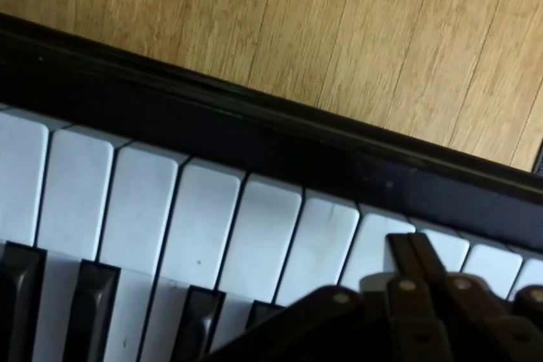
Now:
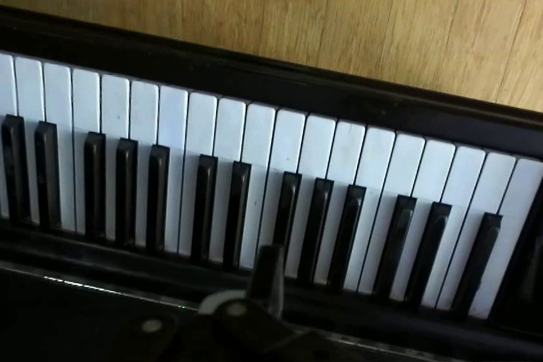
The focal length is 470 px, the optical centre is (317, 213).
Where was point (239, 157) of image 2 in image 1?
[95, 252]
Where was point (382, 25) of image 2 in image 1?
[322, 61]
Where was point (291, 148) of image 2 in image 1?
[207, 242]
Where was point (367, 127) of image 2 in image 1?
[362, 211]
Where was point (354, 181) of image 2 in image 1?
hidden
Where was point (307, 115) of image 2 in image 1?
[244, 177]
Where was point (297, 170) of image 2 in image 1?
[216, 284]
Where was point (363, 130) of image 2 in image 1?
[355, 216]
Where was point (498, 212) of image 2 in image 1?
out of view
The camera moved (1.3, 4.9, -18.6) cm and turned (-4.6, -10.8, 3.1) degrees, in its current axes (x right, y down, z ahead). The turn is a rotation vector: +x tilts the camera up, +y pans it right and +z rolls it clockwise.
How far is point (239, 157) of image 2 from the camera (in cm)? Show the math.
Match in image 1: (95, 252)
Lens distortion: small
Without the rotation = (95, 252) rotated by (4.6, 10.8, -3.1) degrees = (197, 222)
Disparity in y = 222 - 157 = 65 px
Pixels from centre = 222 - 213 = 9 px
Depth = (focal length * move down - pixels from centre * move ahead) / disparity = (470 * 4.9 - 9 * (-18.6)) / 65 = (2303 - (-167.4)) / 65 = 2470.4 / 65 = 38.0 cm
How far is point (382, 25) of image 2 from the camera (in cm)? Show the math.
Match in image 1: (322, 61)
Lens distortion: small
Without the rotation = (322, 61) rotated by (4.6, 10.8, -3.1) degrees = (404, 12)
Disparity in x = 404 - 382 = 22 px
Pixels from centre = 404 - 317 = 87 px
Depth = (focal length * move right - pixels from centre * move ahead) / disparity = (470 * 1.3 - 87 * (-18.6)) / 22 = (611 - (-1618.2)) / 22 = 2229.2 / 22 = 101.3 cm
